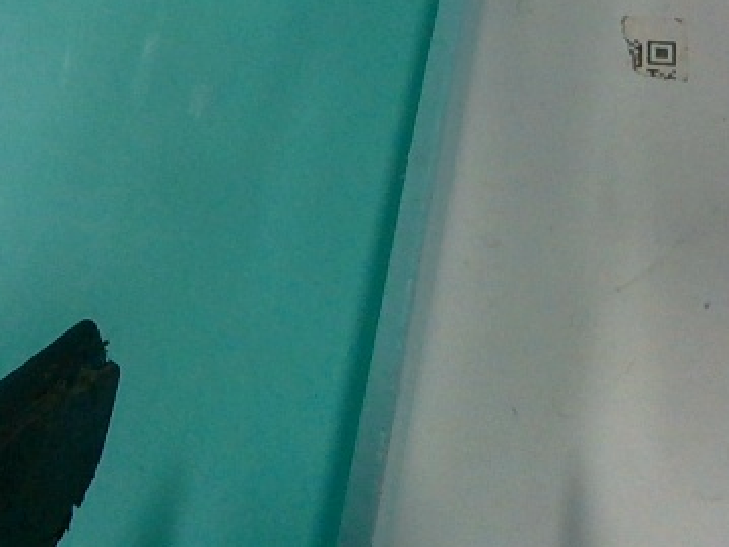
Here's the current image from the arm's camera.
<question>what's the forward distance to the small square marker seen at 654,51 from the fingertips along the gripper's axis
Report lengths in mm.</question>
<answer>134 millimetres.</answer>
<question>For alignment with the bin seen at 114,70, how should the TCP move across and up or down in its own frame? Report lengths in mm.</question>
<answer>Left 88 millimetres, then down 26 millimetres.</answer>
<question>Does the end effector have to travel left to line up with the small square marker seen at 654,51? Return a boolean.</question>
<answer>False</answer>
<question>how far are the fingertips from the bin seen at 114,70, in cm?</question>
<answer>17.3 centimetres.</answer>
